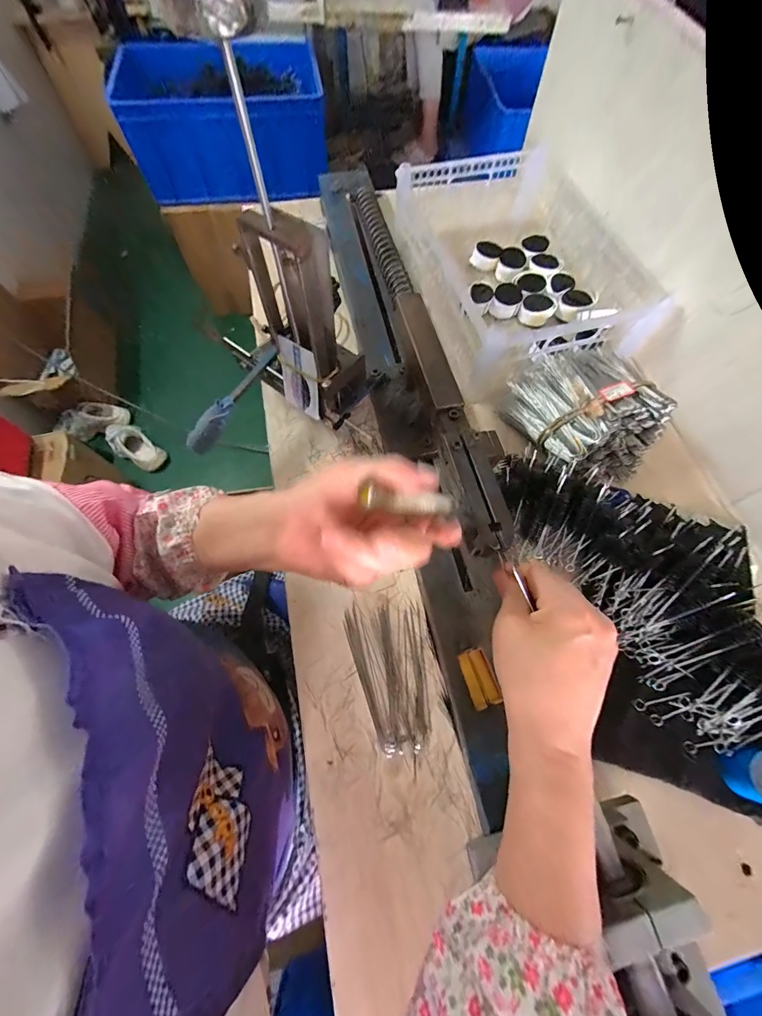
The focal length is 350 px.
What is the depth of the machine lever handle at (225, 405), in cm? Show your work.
Edges: (271, 340), (193, 451)
Physical span ≈ 17.3 cm
Span in the image = √((271 - 193)² + (451 - 340)²) = 136 px
Distance = focal length × physical span / span in the image = 350 × 17.3 / 136 = 44.5 cm
